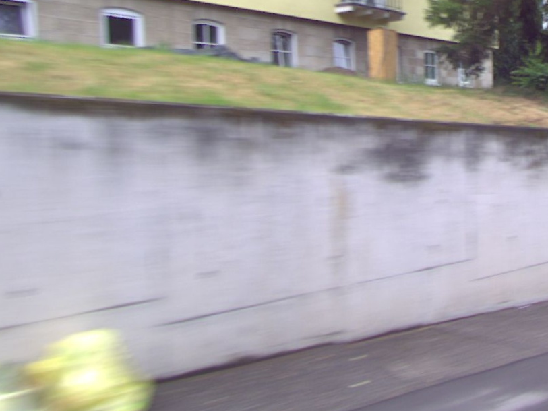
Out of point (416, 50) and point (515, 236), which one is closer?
point (515, 236)

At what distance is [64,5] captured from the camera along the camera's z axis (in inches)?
486

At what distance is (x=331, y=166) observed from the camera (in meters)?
4.52

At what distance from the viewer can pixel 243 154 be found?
417 centimetres

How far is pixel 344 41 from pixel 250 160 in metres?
13.9

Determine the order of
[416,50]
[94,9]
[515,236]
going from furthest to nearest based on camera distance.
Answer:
1. [416,50]
2. [94,9]
3. [515,236]

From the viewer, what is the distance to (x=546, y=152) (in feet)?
18.3

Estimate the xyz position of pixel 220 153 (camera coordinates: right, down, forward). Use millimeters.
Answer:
(-302, -297, 4116)

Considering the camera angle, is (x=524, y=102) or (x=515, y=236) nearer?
(x=515, y=236)

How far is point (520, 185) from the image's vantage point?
543 centimetres

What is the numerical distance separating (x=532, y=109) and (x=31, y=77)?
607 centimetres

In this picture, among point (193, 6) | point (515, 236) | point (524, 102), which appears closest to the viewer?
point (515, 236)

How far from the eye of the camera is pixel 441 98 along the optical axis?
8.01 metres

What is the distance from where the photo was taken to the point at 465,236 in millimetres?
5140

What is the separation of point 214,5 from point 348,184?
10619mm

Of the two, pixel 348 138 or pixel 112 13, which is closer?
pixel 348 138

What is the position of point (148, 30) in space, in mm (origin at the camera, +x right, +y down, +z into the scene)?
(-2335, -3238, 13400)

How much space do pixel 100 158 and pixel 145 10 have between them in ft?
33.5

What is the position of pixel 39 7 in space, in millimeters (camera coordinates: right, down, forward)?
(-3832, -3215, 12047)

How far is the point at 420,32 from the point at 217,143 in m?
16.1

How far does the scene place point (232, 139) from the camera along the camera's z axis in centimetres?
414

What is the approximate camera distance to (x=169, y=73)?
620cm

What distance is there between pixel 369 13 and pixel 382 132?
13.5 metres
